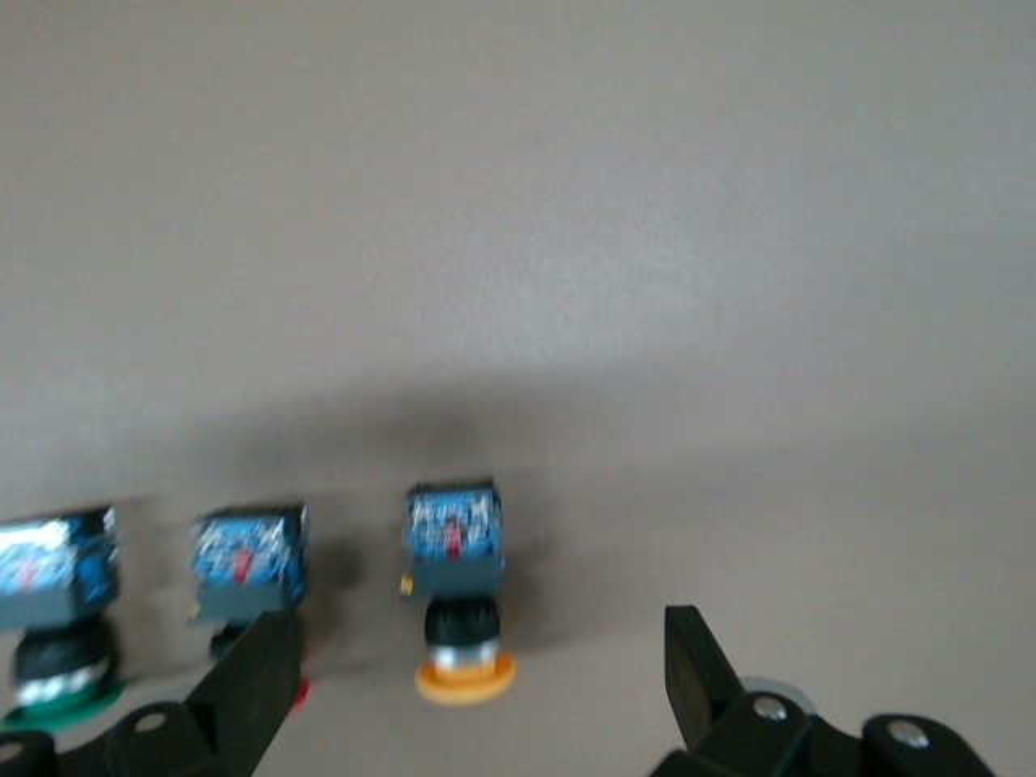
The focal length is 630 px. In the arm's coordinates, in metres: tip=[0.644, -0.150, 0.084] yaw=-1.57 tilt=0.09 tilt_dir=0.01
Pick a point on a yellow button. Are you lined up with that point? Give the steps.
Yellow button: pixel (465, 682)
Spot straight below the gripper: (491, 545)
Offset right in the picture ≈ -0.011 m
Offset up in the picture ≈ -0.051 m
Picture right, in the arm's axes = (cos(yaw), sin(yaw)) = (cos(-1.57), sin(-1.57)) = (0.001, -1.000)
Picture up, in the arm's axes = (-sin(yaw), cos(yaw)) = (1.000, 0.001)
Move = offset right * picture right + offset up * picture up = -0.011 * (0.001, -1.000) + (-0.051) * (1.000, 0.001) = (-0.051, 0.011) m
Target = tip + move = (0.644, -0.150) + (-0.051, 0.011) = (0.593, -0.139) m
Distance to move = sqrt((-0.051)^2 + 0.011^2) = 0.052 m
Lined up (within 0.02 m)? 0.052 >= 0.02, so no
